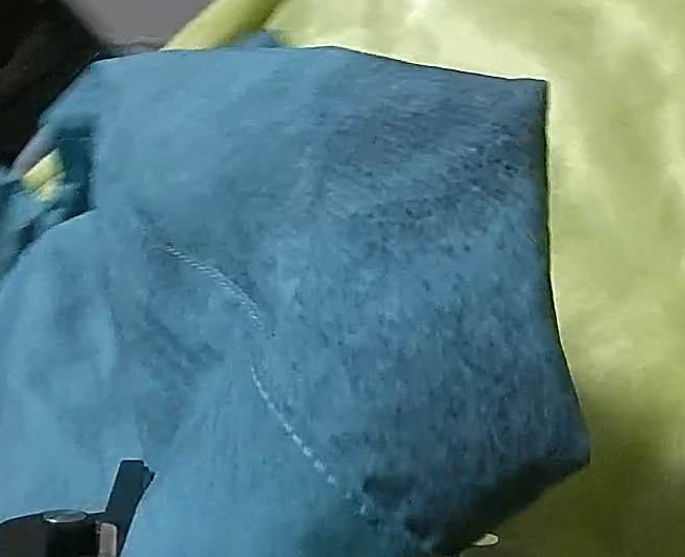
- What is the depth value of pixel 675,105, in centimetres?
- 23.0 cm
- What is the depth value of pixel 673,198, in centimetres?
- 21.0 cm
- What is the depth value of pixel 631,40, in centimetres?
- 26.3 cm
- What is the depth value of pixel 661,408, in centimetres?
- 16.6 cm
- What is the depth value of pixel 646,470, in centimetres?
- 15.6 cm
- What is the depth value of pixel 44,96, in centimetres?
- 165.6 cm
